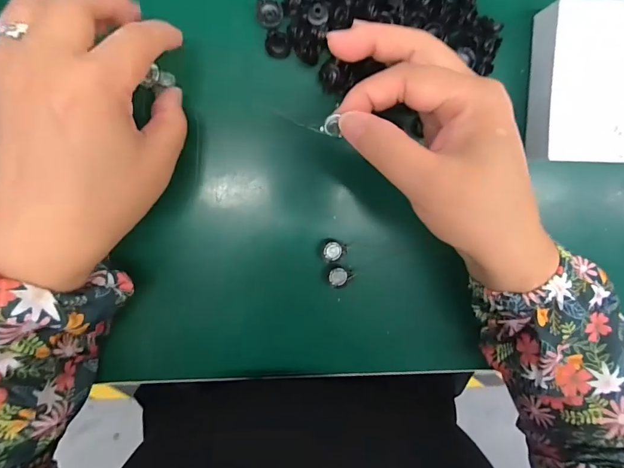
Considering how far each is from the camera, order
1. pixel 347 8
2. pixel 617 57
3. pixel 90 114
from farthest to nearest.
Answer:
pixel 617 57 > pixel 347 8 > pixel 90 114

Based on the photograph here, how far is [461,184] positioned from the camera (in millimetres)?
165

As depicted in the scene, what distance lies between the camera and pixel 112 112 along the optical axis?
17.1 cm

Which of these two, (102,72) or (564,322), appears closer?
(102,72)

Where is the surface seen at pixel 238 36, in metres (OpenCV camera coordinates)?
(-0.047, -0.127, 0.250)

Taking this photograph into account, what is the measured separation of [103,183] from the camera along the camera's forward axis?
0.584 ft

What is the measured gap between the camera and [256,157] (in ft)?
0.934

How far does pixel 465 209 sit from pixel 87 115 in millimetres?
166

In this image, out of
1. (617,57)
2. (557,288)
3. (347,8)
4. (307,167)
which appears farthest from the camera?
(617,57)

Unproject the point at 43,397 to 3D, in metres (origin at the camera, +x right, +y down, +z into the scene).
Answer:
(-0.147, 0.090, 0.219)

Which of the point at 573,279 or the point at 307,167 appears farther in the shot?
the point at 307,167

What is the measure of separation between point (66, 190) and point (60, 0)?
0.281 ft

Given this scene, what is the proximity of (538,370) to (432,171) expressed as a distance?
0.133 m

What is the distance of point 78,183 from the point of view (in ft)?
0.558

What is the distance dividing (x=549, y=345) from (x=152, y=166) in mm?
220

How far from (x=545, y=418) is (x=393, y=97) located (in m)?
0.224

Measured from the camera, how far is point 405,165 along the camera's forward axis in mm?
168

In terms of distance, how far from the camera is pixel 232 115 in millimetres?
270

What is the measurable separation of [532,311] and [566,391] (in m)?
0.067

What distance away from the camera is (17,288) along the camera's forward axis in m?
0.171

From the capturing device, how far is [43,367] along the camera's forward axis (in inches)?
8.40

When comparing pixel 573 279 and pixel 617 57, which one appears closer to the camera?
pixel 573 279

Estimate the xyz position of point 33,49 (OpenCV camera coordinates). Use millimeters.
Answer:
(-118, -78, 169)
